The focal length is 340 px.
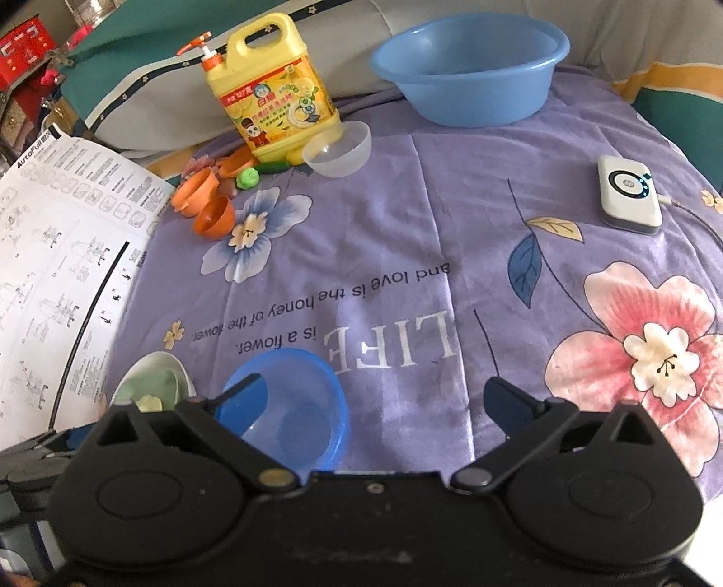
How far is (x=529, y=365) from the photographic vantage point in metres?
0.209

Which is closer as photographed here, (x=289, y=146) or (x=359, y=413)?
(x=359, y=413)

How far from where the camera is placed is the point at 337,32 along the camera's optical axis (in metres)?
0.439

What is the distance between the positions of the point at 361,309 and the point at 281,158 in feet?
1.099

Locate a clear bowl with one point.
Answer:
(339,149)

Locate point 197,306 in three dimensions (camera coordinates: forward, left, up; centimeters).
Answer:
(37.1, 21.5, -0.9)

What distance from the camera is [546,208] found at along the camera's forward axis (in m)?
0.273

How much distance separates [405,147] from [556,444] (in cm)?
40.1

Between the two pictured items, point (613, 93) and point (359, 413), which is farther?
point (613, 93)

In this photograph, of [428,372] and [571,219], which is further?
[571,219]

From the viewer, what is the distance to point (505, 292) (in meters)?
0.246

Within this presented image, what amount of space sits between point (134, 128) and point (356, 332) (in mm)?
708

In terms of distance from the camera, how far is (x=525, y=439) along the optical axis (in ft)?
0.222

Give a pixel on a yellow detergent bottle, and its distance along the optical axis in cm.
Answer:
(270, 104), 40.7 cm

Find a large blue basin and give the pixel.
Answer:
(470, 67)

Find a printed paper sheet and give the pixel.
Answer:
(54, 280)

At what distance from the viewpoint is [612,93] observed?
34.5 cm

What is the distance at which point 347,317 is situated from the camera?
27.9 centimetres

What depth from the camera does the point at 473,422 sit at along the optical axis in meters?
0.203

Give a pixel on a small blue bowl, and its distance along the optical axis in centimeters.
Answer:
(294,406), 25.2 centimeters

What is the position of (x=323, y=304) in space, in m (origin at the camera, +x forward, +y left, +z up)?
(0.298, 0.044, -0.005)

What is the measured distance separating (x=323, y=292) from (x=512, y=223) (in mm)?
182
